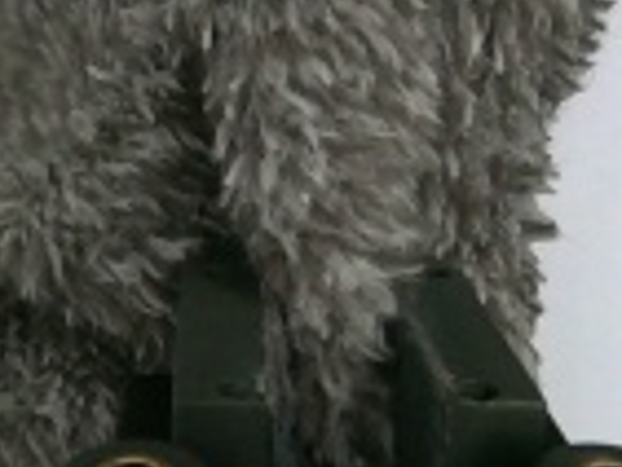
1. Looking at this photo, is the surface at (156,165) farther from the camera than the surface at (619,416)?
no
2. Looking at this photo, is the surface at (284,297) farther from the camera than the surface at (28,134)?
no
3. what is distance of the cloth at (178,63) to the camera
11.0 centimetres or so.
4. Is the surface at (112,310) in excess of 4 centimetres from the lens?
yes
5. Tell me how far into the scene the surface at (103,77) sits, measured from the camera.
11.5 centimetres from the camera.
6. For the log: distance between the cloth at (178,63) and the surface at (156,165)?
Just about 1.2 centimetres.
